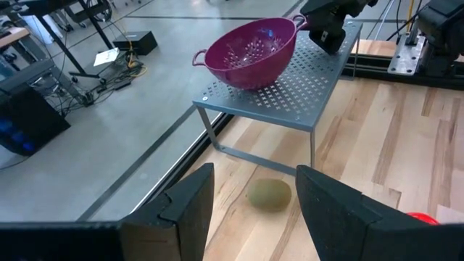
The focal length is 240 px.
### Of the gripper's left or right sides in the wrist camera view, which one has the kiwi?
right

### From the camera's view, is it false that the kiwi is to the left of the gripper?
yes

